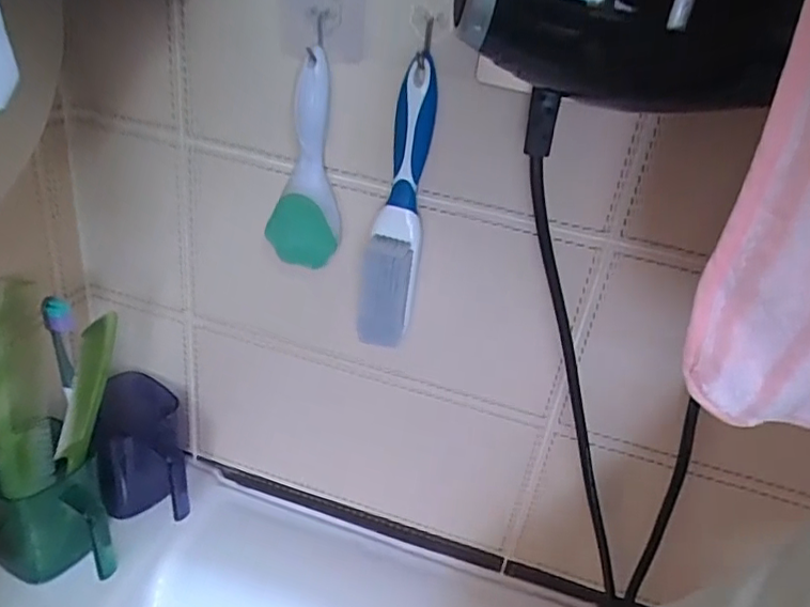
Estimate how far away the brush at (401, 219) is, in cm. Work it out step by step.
Opposite edges: (425, 53), (376, 346)
Physical size parallel to the image plane ≈ 19.0 cm
Apparent size = √((425 − 376)² + (346 − 53)²) = 297 px
Focal length ≈ 640 px
Distance = focal length × physical size ÷ apparent size = 640 × 19.0 ÷ 297 = 40.9 cm
